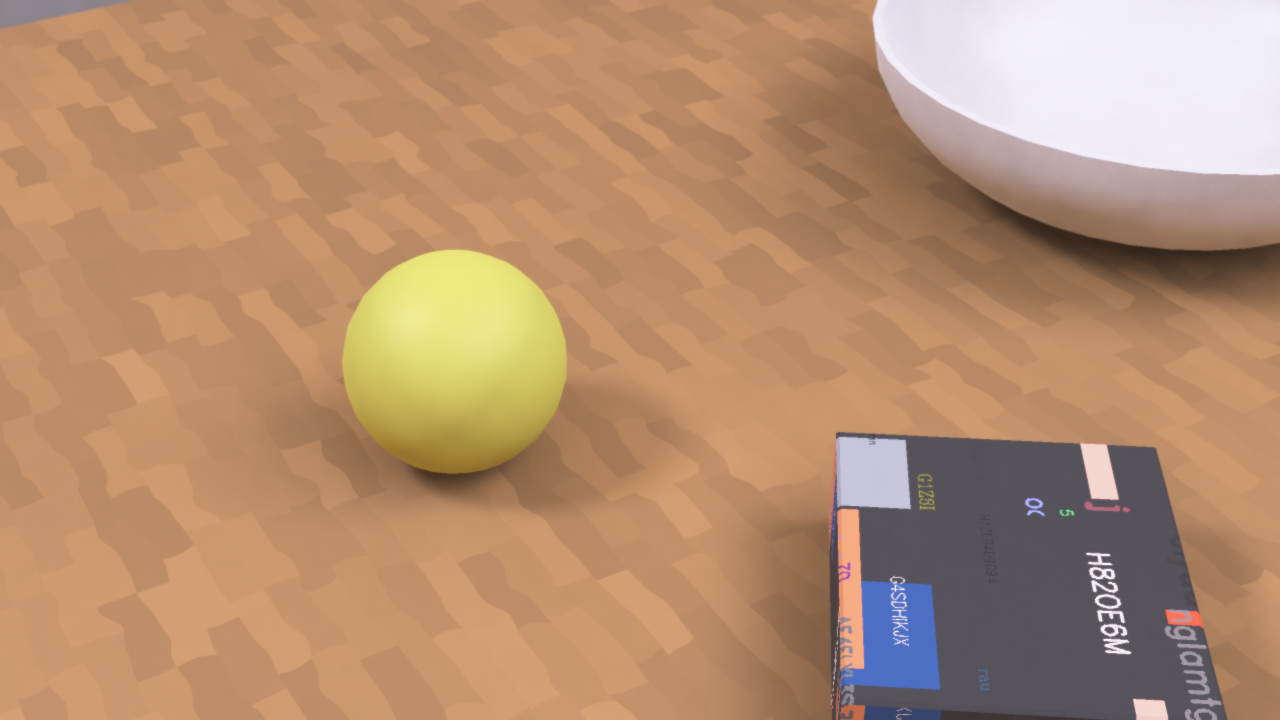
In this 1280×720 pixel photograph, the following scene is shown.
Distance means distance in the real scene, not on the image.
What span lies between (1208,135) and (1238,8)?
2.21 inches

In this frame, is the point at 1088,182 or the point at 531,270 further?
the point at 531,270

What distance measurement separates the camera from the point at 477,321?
437 millimetres

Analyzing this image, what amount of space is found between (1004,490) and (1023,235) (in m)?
0.172

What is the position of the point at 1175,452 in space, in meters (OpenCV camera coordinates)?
(0.141, 0.024, 0.479)

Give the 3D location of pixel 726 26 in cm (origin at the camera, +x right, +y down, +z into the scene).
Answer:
(3.4, -12.9, 70.6)

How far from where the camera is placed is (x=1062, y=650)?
1.233 ft

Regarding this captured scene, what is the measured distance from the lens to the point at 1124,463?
429mm

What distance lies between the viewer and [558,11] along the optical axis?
2.355 feet

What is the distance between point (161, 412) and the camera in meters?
0.493

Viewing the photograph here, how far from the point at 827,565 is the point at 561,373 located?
8.1 cm

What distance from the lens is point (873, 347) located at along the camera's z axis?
20.49 inches

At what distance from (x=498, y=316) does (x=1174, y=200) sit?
198mm

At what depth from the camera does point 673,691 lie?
40.5cm

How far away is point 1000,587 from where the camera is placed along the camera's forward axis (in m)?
0.392

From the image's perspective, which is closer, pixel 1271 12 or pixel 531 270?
pixel 531 270

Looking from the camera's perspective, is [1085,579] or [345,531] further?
[345,531]

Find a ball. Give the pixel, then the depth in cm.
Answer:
(454,361), 43.5 cm
